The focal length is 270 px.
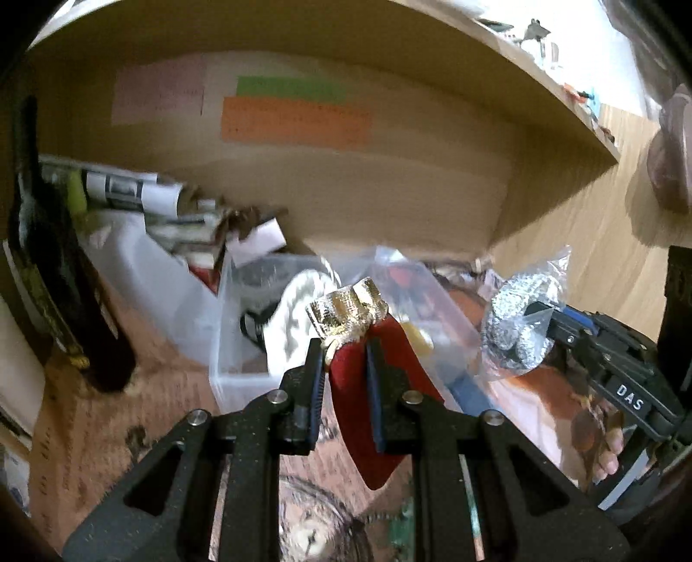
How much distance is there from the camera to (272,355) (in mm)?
184

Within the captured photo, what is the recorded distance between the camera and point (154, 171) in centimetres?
27.8

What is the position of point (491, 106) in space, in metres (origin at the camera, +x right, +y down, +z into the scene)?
(0.230, -0.273, 0.308)

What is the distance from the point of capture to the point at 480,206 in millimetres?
459

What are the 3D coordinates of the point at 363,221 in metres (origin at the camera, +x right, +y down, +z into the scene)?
(0.027, -0.093, 0.420)

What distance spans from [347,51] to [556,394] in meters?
0.515

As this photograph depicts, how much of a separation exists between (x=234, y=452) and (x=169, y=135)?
37.5 cm

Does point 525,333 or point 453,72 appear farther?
point 453,72

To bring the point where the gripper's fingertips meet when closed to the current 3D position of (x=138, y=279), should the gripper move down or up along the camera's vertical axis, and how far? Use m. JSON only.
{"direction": "up", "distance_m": 0.034}

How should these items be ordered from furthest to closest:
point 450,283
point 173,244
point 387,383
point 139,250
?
point 450,283, point 173,244, point 139,250, point 387,383

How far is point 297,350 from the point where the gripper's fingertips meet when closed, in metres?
0.068

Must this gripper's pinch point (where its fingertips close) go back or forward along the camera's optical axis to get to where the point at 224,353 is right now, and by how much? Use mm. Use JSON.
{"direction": "forward", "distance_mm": 51}

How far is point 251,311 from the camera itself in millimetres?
285

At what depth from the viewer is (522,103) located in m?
0.221

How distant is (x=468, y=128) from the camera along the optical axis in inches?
14.12

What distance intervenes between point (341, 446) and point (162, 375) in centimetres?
19.2

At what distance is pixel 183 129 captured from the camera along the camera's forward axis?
0.261 metres

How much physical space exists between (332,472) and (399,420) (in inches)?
6.46

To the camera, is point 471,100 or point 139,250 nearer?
point 139,250

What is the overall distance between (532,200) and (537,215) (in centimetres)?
3.3

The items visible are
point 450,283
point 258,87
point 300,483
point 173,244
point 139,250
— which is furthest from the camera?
point 450,283

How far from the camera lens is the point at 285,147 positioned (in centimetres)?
32.2

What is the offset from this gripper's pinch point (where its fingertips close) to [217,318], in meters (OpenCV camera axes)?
(-0.105, -0.003, 0.067)

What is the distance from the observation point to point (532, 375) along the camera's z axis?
290 millimetres

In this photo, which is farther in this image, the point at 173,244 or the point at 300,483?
the point at 173,244

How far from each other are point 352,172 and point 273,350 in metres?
0.284

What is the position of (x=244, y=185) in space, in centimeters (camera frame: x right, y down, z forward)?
(-14.2, -13.0, 33.6)
